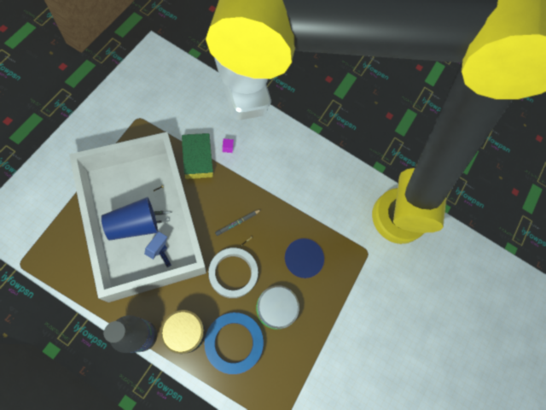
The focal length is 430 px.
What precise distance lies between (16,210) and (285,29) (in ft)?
2.415

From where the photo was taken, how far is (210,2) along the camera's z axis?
2.130 m

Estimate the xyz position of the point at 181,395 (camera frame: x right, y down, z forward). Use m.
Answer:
(-0.334, 0.692, 1.561)

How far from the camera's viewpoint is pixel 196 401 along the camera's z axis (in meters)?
1.560

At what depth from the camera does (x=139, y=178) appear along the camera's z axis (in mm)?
944

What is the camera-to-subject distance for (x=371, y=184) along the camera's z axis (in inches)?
39.67

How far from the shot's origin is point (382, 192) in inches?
39.52

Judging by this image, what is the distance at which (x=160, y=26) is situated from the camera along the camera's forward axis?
2.052 meters

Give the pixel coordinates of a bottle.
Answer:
(130, 334)

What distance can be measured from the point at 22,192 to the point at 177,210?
0.327 m

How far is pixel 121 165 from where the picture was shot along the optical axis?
0.948 meters

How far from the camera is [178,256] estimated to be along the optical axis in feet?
2.951

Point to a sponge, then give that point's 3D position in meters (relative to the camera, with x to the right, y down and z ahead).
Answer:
(197,155), at (-0.167, -0.108, 0.946)

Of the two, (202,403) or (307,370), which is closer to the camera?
(307,370)

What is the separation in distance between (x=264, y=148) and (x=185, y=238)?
279mm

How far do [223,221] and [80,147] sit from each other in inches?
14.22

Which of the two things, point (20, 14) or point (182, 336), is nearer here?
point (182, 336)

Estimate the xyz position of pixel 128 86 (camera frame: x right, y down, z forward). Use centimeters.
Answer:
(-34.3, -28.0, 101.5)

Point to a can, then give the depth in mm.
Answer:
[182,332], 752 mm

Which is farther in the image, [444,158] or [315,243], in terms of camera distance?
[315,243]
